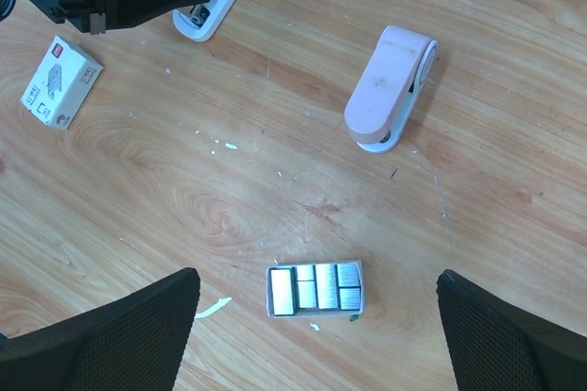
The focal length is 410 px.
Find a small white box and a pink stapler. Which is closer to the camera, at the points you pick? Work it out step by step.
Small white box: at (67, 71), depth: about 27.1 cm
Pink stapler: at (379, 108), depth: about 19.7 cm
Comparison: 19.7 < 27.1
Closer: pink stapler
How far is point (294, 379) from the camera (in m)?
0.253
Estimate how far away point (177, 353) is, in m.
0.129
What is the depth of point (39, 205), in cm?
30.1
